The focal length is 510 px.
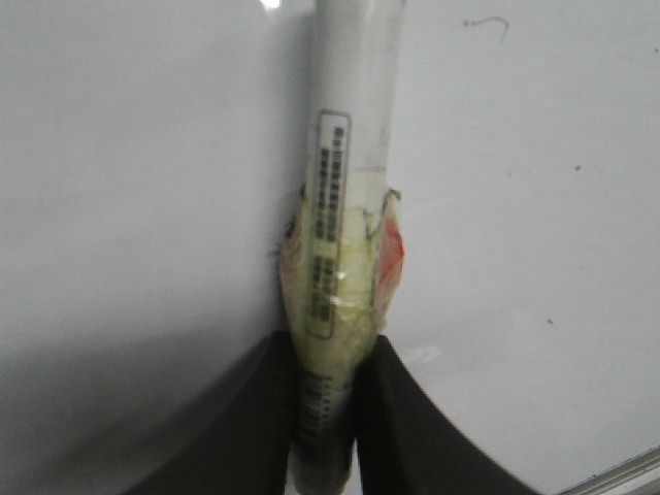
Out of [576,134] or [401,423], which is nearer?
[401,423]

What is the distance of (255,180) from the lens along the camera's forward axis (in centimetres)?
10.8

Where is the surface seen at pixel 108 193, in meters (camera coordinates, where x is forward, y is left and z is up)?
(0.102, 0.044, 0.007)

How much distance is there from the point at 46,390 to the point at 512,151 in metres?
0.119

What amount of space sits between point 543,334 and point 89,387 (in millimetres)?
121

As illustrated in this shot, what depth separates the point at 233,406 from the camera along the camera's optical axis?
3.20 inches

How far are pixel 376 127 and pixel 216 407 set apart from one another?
80 mm

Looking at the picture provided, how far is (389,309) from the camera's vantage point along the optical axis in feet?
0.429

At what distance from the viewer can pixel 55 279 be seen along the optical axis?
0.348 ft

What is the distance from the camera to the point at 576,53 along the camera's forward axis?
11.7 centimetres

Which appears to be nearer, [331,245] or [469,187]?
[331,245]

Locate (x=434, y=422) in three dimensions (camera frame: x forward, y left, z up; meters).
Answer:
(0.080, -0.016, -0.030)

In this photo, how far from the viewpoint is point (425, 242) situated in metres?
0.126

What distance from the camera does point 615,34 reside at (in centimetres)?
11.8

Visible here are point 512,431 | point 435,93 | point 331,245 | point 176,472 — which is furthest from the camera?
point 512,431

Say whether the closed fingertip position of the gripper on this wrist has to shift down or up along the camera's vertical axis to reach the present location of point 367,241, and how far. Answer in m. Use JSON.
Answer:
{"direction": "up", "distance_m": 0.030}

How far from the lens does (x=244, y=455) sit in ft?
0.225

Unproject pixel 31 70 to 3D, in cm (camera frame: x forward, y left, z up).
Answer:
(9.1, 5.3, 2.8)

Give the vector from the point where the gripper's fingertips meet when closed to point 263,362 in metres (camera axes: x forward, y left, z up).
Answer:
(-0.019, 0.012, 0.007)

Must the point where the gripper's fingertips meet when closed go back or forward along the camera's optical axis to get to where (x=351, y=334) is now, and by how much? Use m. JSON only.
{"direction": "back", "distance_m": 0.022}

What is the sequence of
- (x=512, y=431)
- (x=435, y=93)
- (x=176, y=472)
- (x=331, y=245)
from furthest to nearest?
(x=512, y=431)
(x=435, y=93)
(x=331, y=245)
(x=176, y=472)

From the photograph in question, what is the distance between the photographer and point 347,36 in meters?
0.078

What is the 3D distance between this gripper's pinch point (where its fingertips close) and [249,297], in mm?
25

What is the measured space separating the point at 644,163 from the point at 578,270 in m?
0.033

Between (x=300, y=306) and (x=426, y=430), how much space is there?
3.1 cm

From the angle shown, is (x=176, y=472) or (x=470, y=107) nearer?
(x=176, y=472)

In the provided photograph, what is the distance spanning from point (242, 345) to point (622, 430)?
141mm
